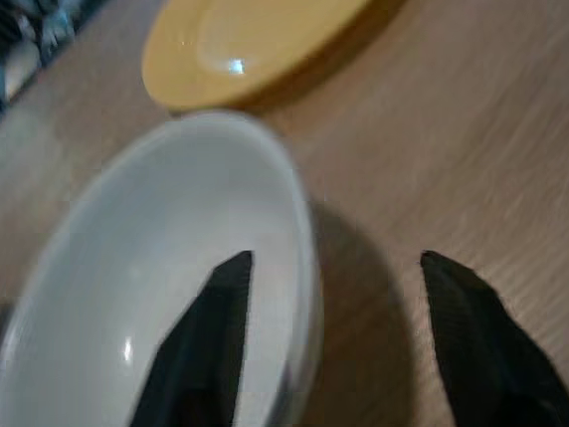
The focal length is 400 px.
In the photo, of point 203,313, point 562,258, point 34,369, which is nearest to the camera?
point 203,313

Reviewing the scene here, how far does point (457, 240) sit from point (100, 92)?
357mm

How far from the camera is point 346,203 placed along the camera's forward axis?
164 mm

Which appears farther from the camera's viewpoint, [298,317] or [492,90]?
[492,90]

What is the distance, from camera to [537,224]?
0.122 metres

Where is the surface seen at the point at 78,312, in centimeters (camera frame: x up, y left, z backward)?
(-4.3, 9.0, -17.8)

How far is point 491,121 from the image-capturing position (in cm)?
14.3

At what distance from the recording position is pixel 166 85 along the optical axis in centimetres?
26.4

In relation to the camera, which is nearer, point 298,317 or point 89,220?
point 298,317

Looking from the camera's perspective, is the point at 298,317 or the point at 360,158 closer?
the point at 298,317

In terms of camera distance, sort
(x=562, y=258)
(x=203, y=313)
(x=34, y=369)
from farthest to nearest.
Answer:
(x=34, y=369) > (x=562, y=258) > (x=203, y=313)

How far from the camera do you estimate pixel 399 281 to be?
5.39 inches

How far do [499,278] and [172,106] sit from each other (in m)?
0.200

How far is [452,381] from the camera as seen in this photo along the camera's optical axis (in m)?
0.085

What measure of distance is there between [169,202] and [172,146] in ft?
0.084

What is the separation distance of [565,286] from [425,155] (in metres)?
0.064

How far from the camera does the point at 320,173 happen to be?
0.588 feet

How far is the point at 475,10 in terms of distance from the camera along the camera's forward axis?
0.169m

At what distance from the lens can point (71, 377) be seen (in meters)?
0.167

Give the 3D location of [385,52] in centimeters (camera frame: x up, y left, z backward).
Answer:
(7.6, -4.7, -18.8)

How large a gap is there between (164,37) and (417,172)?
0.765 feet

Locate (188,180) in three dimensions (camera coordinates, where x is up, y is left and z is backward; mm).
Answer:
(13, 39, -165)

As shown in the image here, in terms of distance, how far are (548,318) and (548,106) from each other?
71 millimetres
